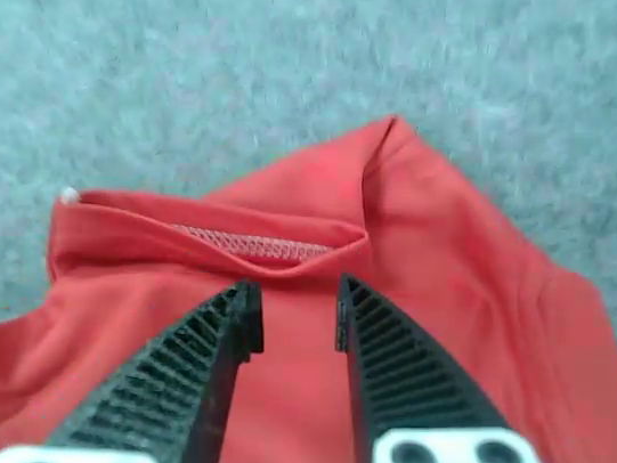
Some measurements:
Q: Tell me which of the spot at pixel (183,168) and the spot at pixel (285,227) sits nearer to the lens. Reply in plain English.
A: The spot at pixel (285,227), by the look of it.
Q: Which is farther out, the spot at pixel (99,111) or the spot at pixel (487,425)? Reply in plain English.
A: It would be the spot at pixel (99,111).
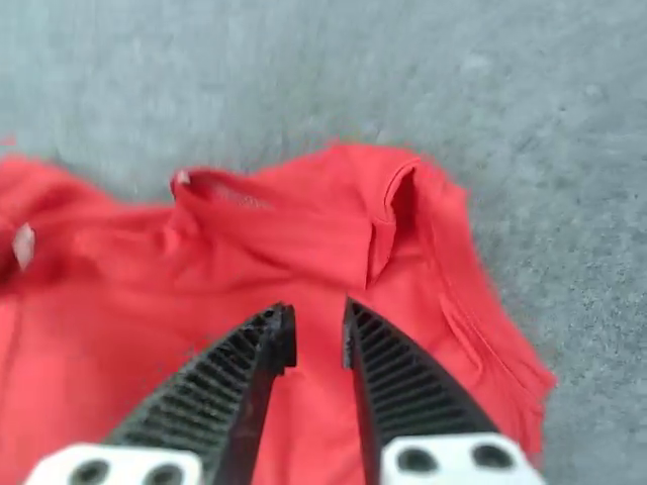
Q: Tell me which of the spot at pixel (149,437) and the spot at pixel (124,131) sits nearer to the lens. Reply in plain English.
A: The spot at pixel (149,437), by the look of it.
